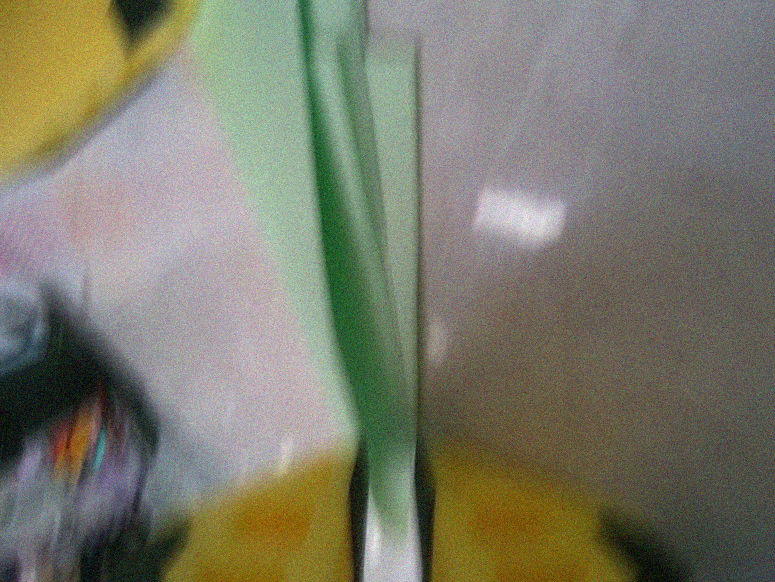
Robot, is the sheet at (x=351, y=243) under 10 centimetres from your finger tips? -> yes
